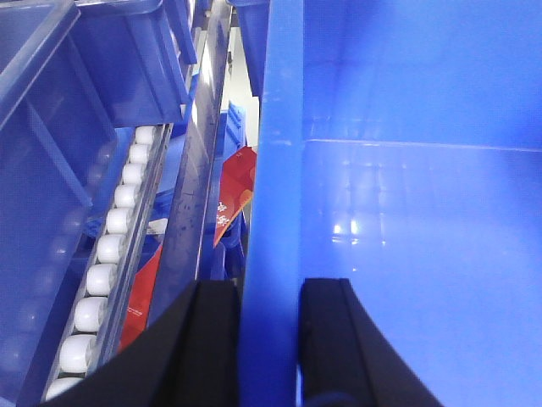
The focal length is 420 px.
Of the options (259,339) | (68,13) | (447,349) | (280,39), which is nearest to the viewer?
(259,339)

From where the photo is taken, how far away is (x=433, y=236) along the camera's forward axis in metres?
0.296

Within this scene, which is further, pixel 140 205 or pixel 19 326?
pixel 140 205

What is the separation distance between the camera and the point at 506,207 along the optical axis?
309mm

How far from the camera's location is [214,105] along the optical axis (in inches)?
22.86

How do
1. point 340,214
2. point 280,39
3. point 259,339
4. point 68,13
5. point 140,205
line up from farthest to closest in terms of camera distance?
point 140,205, point 68,13, point 340,214, point 280,39, point 259,339

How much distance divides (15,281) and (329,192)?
247 millimetres

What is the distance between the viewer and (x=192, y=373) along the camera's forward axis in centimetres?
7.7

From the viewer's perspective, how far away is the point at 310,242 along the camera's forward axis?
29.7cm

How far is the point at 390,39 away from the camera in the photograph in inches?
10.35

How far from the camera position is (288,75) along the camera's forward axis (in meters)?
0.187

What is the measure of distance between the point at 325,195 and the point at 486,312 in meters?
0.128

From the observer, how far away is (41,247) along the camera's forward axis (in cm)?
35.6

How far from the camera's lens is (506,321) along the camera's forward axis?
0.266m

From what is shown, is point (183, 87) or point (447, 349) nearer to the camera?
point (447, 349)

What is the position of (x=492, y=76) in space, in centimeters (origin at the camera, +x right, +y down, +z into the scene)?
(15.4, -7.2, 28.2)

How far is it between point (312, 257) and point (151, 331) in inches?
8.40

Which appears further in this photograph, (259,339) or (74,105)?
(74,105)

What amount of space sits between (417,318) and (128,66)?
0.398m

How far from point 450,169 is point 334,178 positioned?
90 mm

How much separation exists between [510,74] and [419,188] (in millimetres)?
96

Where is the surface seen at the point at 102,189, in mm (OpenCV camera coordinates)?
(-179, 5, 474)

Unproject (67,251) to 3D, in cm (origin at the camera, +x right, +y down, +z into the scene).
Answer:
(-17.9, 6.1, 38.9)
